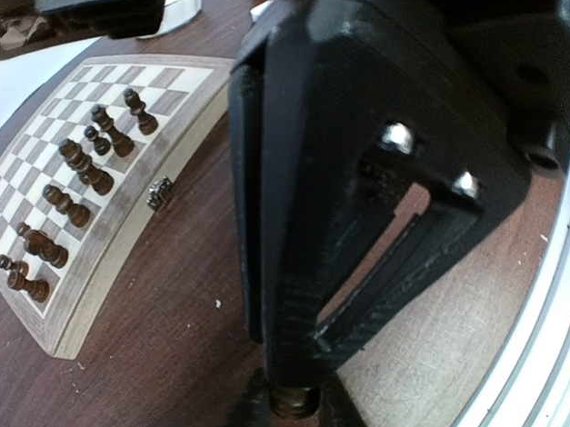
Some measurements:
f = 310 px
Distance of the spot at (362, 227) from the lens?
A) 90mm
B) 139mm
A
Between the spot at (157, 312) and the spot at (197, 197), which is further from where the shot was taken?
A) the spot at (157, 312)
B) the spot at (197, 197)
B
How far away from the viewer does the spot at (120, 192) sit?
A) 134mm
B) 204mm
B
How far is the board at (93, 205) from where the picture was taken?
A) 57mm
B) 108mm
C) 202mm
C
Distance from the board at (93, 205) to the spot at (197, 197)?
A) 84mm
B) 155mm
A
